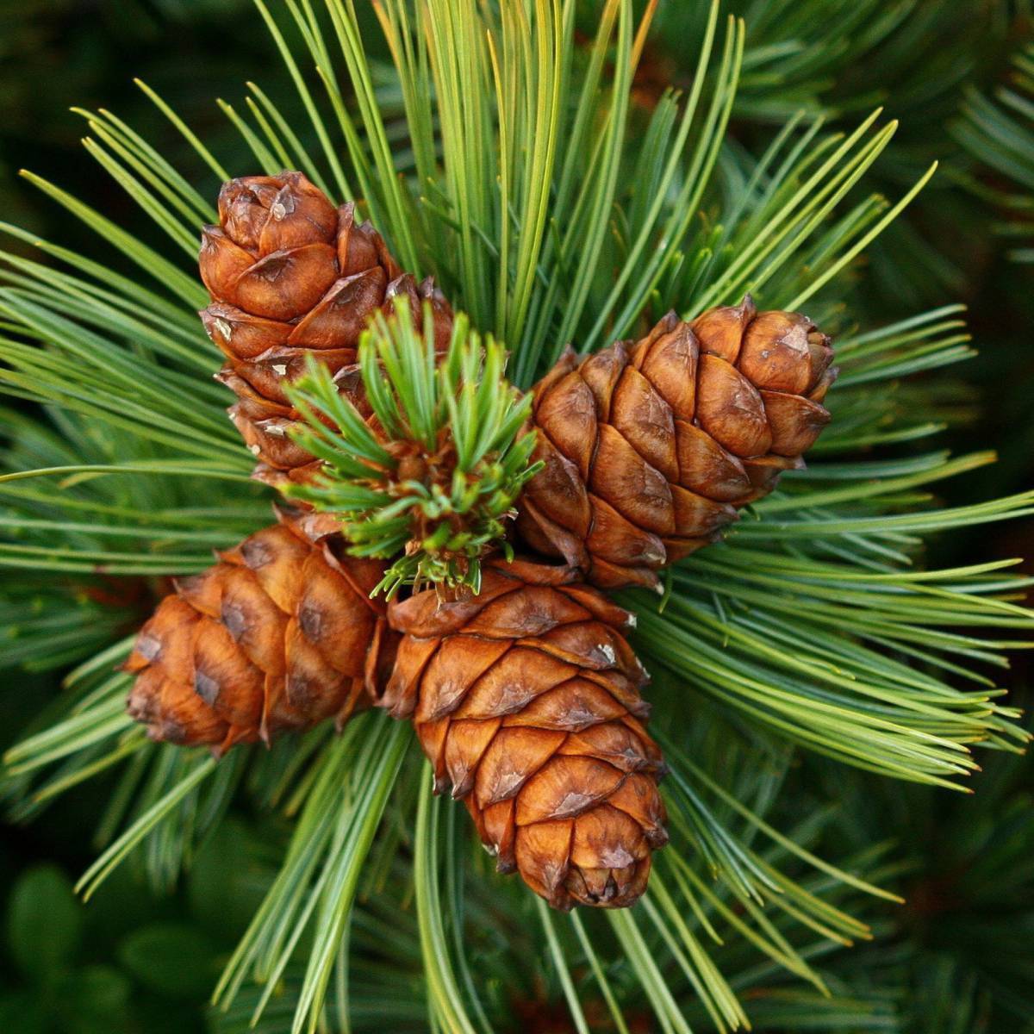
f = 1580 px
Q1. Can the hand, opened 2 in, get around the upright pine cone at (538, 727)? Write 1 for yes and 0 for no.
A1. 1

